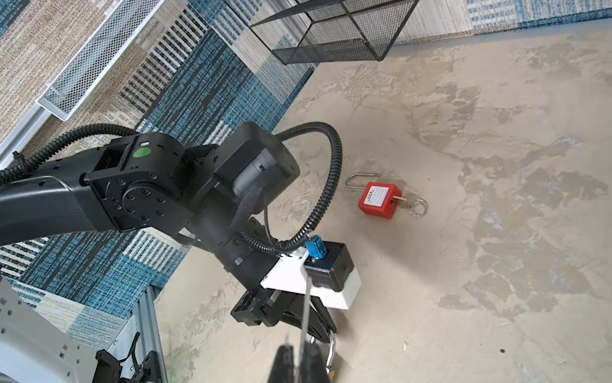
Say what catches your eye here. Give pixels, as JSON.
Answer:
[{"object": "key", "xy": [307, 308]}]

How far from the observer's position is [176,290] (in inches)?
26.95

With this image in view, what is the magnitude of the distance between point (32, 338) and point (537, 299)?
1.786ft

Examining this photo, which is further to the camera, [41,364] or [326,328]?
[41,364]

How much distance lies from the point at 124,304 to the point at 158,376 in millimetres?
302

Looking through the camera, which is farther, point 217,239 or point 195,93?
point 195,93

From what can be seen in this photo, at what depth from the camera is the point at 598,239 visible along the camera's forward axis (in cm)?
25.9

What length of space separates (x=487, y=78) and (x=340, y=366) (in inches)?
15.40

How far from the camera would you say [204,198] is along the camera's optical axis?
0.951ft

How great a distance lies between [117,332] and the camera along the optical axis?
78.0 centimetres

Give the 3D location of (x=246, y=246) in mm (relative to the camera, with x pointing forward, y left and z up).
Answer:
(308, 60, -52)

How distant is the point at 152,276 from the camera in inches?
31.18

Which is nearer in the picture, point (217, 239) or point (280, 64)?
point (217, 239)

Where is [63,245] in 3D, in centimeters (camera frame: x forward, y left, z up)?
(67.4, 54.4, -11.4)

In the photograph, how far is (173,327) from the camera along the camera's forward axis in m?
0.614

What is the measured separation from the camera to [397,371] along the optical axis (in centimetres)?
30.6

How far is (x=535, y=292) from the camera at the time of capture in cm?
26.9

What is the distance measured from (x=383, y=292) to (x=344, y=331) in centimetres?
6.3
